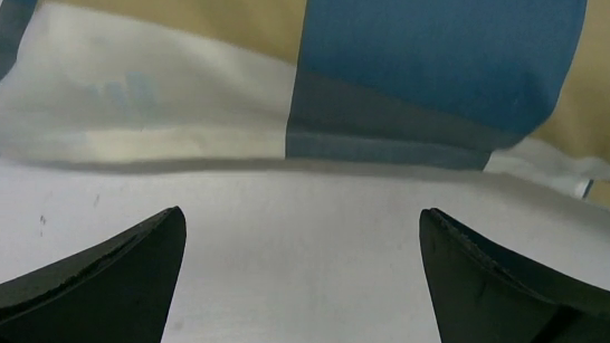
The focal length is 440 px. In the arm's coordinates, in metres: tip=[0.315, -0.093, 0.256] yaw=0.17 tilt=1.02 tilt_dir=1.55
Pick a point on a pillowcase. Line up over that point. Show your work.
Pillowcase: at (470, 31)
Where the gripper would land: (233, 208)
Offset right in the image ≈ 0.124 m
Offset up in the image ≈ 0.109 m
Image right, in the arm's axes = (cos(yaw), sin(yaw)) = (cos(0.17), sin(0.17)) = (0.986, 0.169)
Image up, in the arm's axes = (-sin(yaw), cos(yaw)) = (-0.169, 0.986)
Move = offset right * image right + offset up * image up = 0.124 * (0.986, 0.169) + 0.109 * (-0.169, 0.986) = (0.104, 0.128) m
Goal = tip + move = (0.315, -0.093) + (0.104, 0.128) = (0.419, 0.035) m
Length of the move = sqrt(0.104^2 + 0.128^2) = 0.165 m
Lined up to begin with (within 0.02 m)? 0.165 >= 0.02, so no
